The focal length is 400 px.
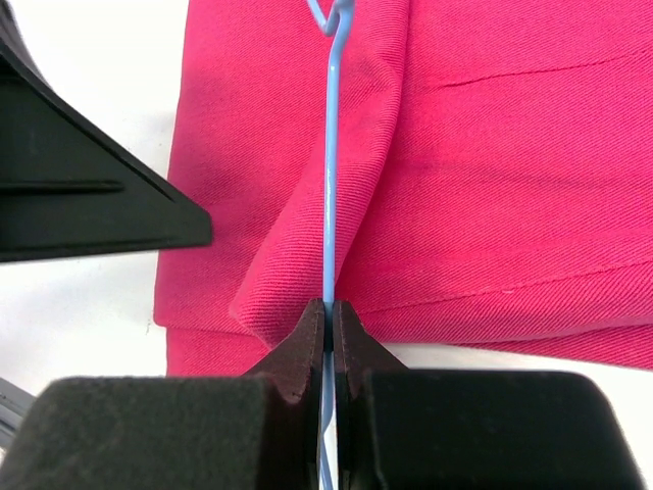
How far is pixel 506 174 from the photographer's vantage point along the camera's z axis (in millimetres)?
181

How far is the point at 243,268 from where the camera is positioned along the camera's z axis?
0.216m

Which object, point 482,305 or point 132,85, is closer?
point 482,305

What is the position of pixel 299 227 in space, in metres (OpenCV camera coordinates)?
(-0.012, -0.008, 0.151)

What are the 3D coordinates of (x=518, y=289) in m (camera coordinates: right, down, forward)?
(0.077, 0.017, 0.164)

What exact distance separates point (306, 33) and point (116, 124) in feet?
0.581

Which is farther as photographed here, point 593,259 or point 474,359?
point 474,359

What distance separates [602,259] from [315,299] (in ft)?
0.366

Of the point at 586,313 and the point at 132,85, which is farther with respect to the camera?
the point at 132,85

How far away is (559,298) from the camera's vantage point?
0.517ft

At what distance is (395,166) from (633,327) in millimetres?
122

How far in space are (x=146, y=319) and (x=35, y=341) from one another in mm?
112

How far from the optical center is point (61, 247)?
0.130m

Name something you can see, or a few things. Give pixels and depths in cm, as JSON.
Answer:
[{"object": "trousers", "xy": [490, 184], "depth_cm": 18.3}]

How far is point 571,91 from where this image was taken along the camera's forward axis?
0.179 metres

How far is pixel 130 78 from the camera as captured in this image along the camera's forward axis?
32.2 centimetres

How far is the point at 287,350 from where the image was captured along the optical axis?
0.311 ft

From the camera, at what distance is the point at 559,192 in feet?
0.560
